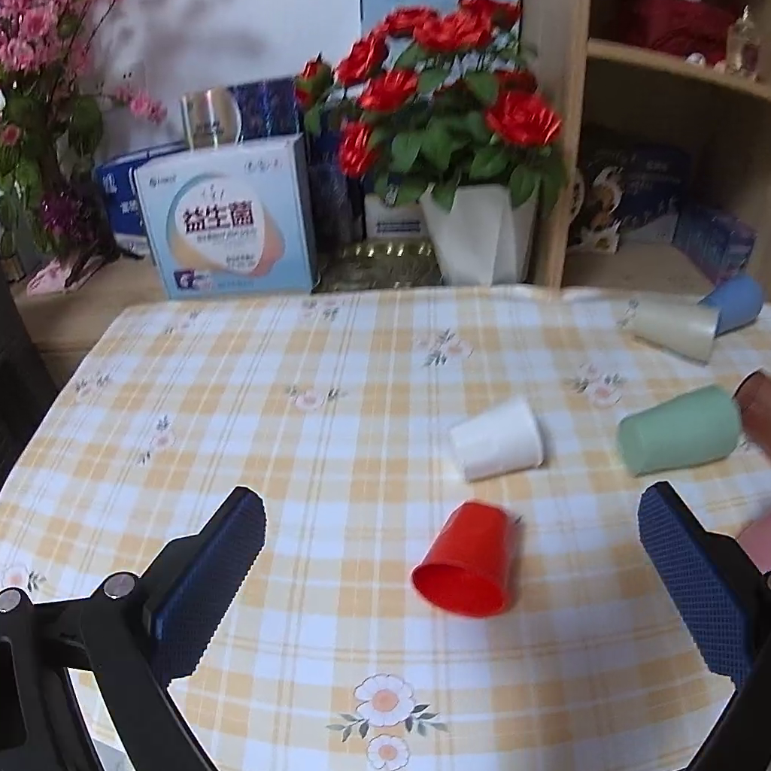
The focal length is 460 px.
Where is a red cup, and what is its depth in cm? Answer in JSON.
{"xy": [475, 549], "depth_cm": 27.7}
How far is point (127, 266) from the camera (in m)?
0.806
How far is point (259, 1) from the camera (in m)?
0.636
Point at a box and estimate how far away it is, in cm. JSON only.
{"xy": [224, 213], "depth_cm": 61.8}
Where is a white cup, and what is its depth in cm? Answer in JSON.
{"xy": [496, 444], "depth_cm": 36.5}
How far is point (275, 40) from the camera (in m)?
0.692
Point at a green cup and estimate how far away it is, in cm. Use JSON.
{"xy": [692, 430], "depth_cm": 36.4}
